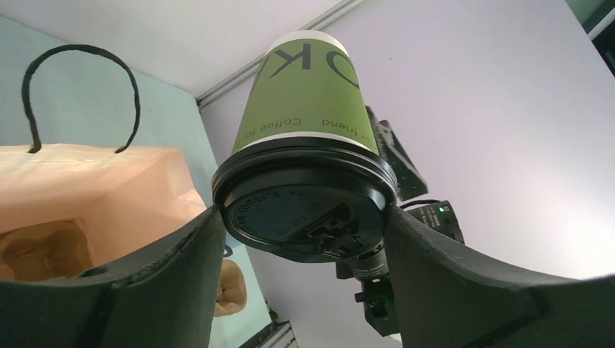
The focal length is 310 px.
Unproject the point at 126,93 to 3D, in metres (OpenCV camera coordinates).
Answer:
(-0.424, -0.191, 0.719)

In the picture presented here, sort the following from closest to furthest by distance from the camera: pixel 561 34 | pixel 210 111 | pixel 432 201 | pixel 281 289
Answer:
pixel 432 201 → pixel 561 34 → pixel 281 289 → pixel 210 111

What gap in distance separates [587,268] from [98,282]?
2.873ft

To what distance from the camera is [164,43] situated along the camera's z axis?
74.1 cm

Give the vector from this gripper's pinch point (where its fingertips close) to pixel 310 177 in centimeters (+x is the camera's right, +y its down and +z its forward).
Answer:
(0.2, -1.7, -3.7)

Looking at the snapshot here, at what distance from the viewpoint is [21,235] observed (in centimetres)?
39.3

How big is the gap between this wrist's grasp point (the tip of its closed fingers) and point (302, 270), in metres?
0.77

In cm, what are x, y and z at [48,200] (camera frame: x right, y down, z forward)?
(-29.4, 2.9, 34.9)

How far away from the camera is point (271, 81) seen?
0.16 meters

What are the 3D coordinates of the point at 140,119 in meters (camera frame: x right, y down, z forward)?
(-0.399, -0.132, 0.733)

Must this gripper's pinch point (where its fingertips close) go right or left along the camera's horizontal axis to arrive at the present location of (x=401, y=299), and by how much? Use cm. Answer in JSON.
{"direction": "right", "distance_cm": 3.7}

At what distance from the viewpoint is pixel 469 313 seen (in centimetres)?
6.9

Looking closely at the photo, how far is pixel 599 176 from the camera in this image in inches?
25.56

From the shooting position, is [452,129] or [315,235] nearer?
[315,235]

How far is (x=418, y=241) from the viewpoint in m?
0.10

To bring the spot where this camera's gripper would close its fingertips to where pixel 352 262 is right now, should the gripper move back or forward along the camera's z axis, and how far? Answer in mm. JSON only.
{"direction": "forward", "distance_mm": 157}

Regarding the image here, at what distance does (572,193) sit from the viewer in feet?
2.18

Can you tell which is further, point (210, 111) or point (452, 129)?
point (210, 111)

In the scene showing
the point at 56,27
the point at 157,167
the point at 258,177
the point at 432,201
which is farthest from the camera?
the point at 56,27

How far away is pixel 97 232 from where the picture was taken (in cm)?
44.2

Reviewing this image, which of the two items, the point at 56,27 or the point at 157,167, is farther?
the point at 56,27

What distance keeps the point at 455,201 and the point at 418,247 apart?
727 millimetres

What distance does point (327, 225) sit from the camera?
13.2cm

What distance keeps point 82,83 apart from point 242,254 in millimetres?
534

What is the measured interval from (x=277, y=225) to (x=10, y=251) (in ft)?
1.45

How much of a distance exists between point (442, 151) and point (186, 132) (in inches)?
26.48

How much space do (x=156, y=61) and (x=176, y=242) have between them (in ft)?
2.72
